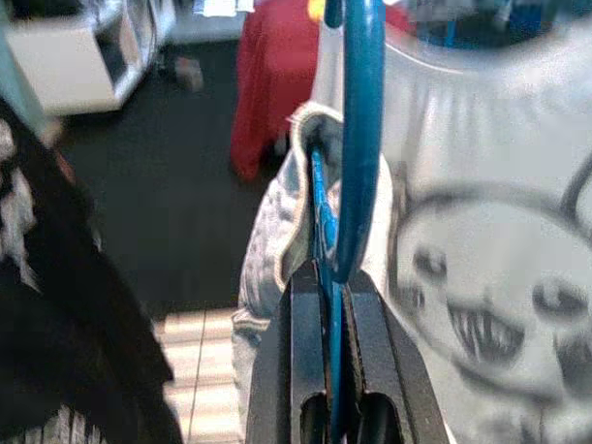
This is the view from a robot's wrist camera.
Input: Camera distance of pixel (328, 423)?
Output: 2.8 inches.
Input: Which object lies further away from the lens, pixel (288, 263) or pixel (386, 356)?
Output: I think pixel (288, 263).
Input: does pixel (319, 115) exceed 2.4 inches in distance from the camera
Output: yes
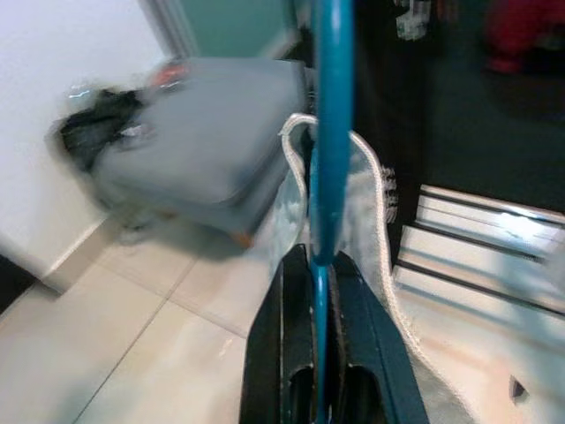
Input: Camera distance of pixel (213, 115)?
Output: 35.9 inches.
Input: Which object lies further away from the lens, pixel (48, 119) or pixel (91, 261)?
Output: I think pixel (91, 261).
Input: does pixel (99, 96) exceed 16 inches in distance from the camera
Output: yes
